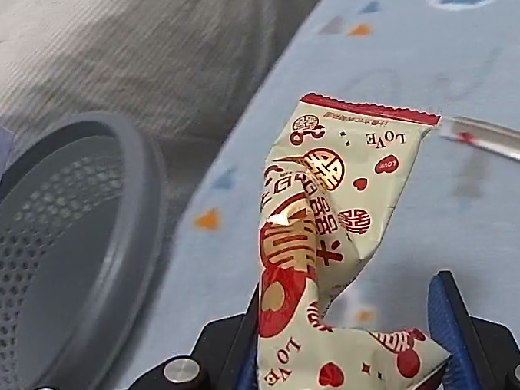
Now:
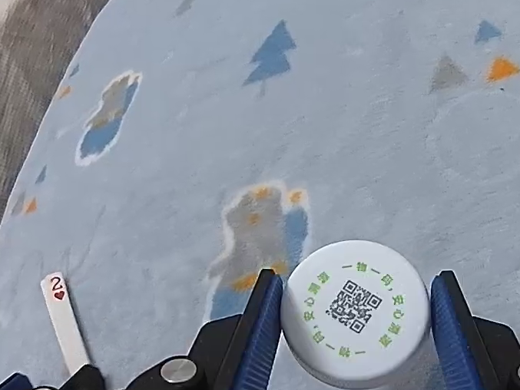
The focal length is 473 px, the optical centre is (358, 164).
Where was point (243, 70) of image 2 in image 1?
out of view
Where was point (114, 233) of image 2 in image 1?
out of view
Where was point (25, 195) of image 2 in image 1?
[344, 20]
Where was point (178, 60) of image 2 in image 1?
out of view
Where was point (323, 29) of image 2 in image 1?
out of view
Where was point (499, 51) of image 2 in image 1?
out of view
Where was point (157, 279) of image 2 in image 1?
out of view
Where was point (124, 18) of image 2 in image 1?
out of view
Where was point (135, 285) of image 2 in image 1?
out of view
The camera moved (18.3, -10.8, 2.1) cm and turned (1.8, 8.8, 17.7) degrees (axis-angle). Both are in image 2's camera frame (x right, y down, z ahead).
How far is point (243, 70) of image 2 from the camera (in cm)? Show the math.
Same point in image 1: out of view, so can't triangulate
Depth by eye ≈ 29.1 cm
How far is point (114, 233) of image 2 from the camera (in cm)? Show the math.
Same point in image 1: out of view, so can't triangulate
Depth by eye ≈ 25.5 cm
